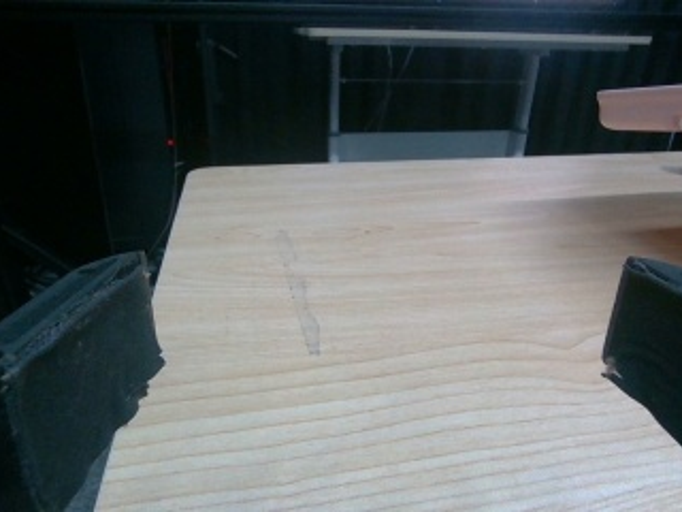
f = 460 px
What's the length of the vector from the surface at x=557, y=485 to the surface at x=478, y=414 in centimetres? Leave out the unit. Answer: 3.7
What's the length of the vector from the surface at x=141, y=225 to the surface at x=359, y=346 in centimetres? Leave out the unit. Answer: 95.8
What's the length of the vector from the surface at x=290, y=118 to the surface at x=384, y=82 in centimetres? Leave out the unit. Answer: 24.2
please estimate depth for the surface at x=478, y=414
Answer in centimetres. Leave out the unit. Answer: 18.5
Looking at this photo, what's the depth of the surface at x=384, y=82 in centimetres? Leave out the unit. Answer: 111.1
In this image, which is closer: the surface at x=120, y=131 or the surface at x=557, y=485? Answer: surface at x=557, y=485
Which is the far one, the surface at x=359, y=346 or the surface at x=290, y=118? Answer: surface at x=290, y=118
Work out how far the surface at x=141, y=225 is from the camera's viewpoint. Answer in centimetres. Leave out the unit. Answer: 105.2
